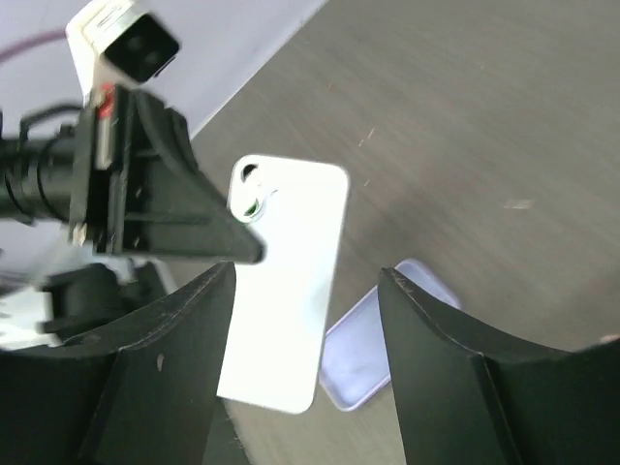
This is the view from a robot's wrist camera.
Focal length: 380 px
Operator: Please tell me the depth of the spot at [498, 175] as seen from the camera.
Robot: approx. 378 mm
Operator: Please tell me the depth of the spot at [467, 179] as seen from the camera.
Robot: approx. 390 mm
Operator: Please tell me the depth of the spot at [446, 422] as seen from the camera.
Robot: approx. 75 mm
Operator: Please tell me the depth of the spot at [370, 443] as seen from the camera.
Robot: approx. 346 mm
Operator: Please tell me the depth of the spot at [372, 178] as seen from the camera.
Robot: approx. 438 mm
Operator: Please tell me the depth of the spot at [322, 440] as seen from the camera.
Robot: approx. 366 mm
